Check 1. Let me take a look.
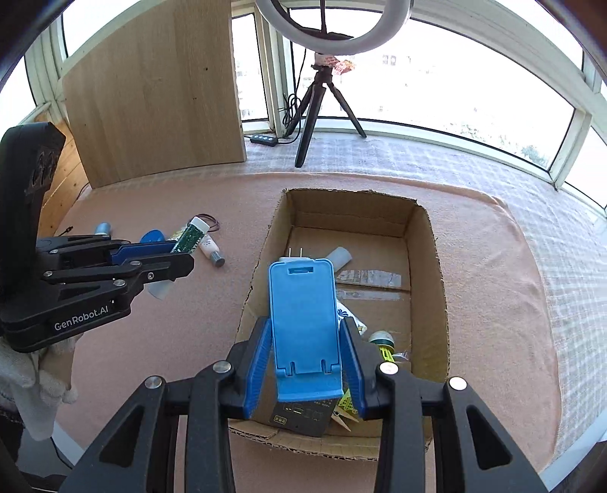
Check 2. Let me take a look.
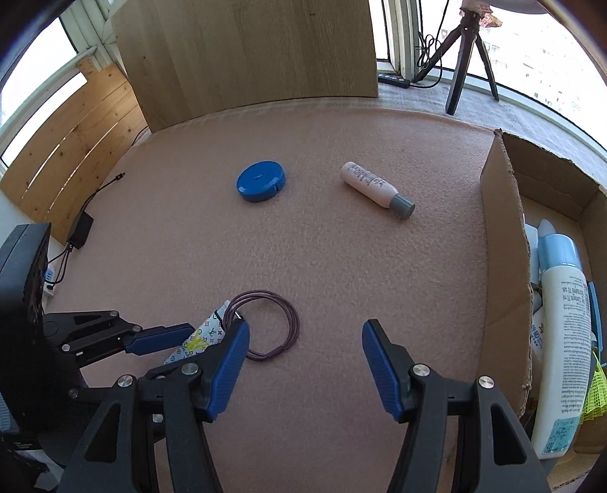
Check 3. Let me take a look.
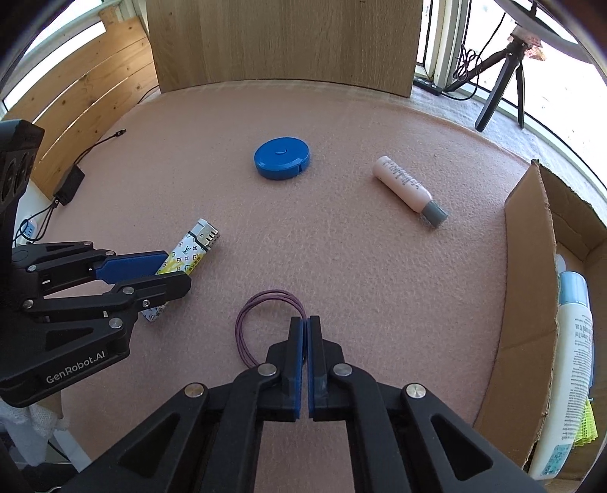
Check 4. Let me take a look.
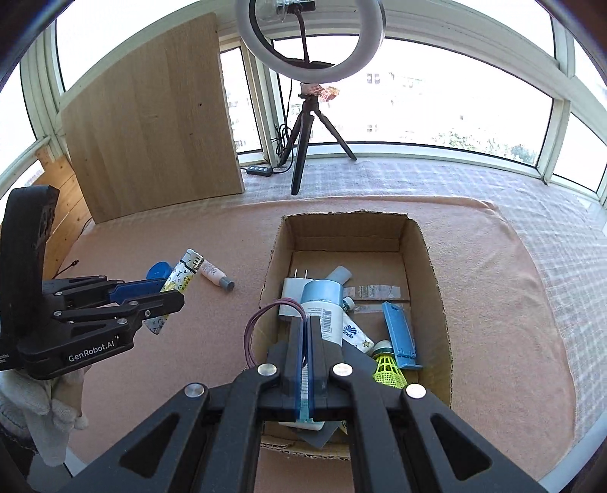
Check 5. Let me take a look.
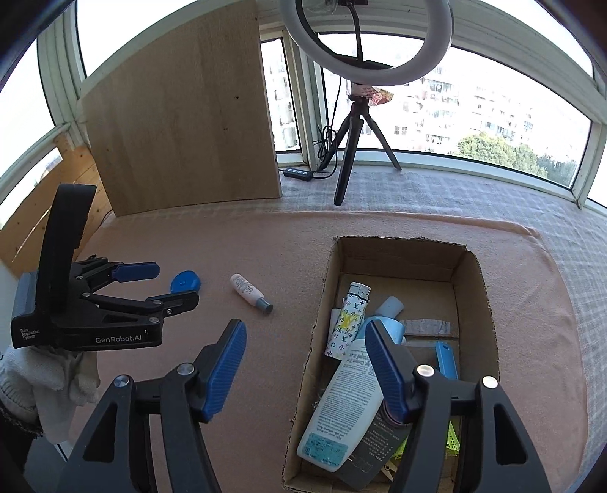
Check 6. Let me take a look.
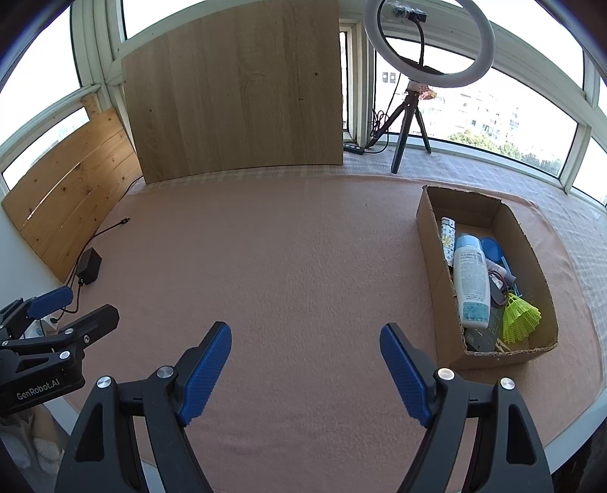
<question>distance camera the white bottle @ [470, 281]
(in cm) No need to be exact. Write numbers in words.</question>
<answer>twenty-one centimetres</answer>
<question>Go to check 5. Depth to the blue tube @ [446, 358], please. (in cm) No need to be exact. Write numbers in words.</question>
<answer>nineteen centimetres</answer>
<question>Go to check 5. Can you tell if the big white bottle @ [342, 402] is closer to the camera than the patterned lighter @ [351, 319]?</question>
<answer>yes</answer>
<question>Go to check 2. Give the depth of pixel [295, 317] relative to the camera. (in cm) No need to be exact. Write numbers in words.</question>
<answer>sixteen centimetres</answer>
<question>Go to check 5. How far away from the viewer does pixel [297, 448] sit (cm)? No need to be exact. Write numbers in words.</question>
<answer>fourteen centimetres</answer>
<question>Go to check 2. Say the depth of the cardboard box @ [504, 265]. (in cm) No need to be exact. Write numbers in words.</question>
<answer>eleven centimetres</answer>
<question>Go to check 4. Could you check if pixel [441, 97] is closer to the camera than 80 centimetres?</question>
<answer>yes</answer>
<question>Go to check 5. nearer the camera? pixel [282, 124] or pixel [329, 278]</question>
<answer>pixel [329, 278]</answer>
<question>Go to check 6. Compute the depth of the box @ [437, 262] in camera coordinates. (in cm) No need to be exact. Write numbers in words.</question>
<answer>twenty-five centimetres</answer>
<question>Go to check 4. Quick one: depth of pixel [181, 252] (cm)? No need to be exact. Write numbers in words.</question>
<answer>thirty-seven centimetres</answer>
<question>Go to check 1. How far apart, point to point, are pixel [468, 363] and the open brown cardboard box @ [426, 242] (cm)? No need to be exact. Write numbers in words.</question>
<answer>fifteen centimetres</answer>
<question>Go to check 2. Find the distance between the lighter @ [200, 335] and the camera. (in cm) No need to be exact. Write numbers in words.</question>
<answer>sixteen centimetres</answer>
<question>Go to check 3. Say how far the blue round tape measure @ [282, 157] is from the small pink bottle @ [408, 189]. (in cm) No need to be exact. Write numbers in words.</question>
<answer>eleven centimetres</answer>
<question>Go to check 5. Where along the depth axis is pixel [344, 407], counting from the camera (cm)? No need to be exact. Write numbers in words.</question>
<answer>fifteen centimetres</answer>
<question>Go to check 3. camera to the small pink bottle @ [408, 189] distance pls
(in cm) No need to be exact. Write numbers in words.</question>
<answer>sixteen centimetres</answer>
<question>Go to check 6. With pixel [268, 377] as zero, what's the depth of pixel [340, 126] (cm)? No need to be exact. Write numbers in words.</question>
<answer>twenty centimetres</answer>
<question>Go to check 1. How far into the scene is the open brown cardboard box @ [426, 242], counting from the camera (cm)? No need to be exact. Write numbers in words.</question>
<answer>twenty-three centimetres</answer>
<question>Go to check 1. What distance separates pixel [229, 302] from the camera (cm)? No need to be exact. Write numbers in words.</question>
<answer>twenty-six centimetres</answer>
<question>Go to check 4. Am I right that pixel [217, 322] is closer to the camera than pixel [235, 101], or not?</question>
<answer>yes</answer>
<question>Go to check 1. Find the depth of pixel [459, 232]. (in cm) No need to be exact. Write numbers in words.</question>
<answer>thirty centimetres</answer>
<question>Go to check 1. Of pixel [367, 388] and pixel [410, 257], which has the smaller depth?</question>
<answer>pixel [367, 388]</answer>
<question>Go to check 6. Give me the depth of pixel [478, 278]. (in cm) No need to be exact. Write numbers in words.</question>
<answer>twenty-one centimetres</answer>
